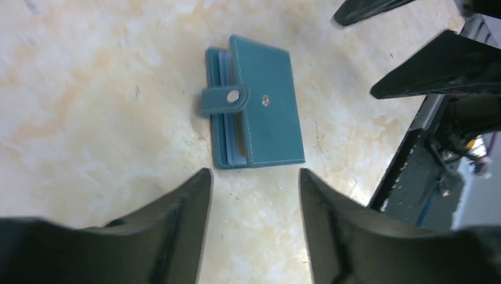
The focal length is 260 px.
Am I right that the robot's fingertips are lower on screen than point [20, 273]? No.
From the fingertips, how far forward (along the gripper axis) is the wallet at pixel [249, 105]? About 6.2 centimeters along the axis.
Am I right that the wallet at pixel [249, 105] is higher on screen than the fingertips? Yes.
